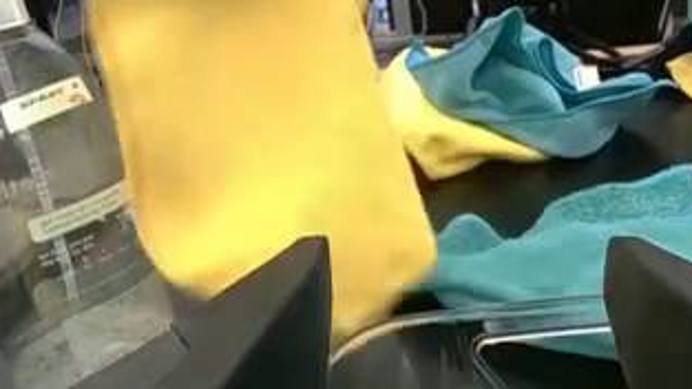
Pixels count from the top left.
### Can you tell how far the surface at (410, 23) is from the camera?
About 1207 millimeters

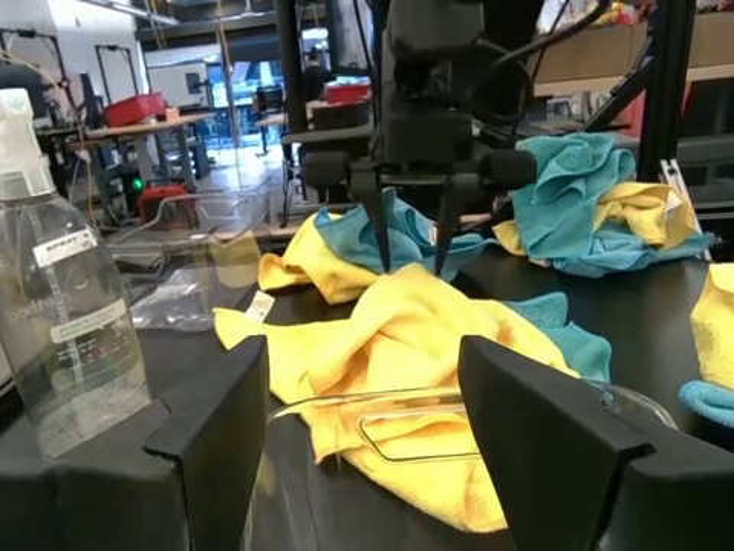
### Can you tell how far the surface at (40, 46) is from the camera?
About 4264 millimeters

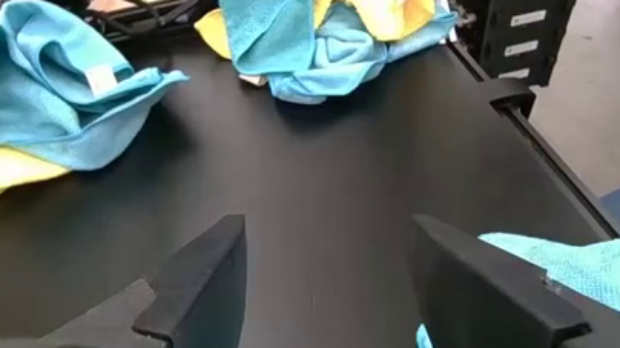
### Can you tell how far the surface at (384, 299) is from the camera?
About 306 millimeters

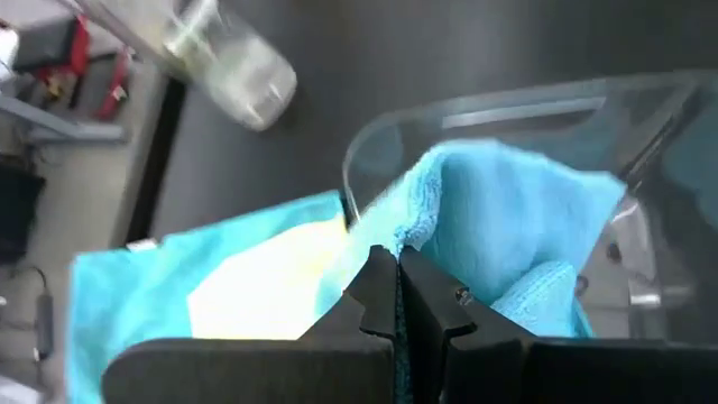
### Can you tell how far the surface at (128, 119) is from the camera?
About 1815 millimeters

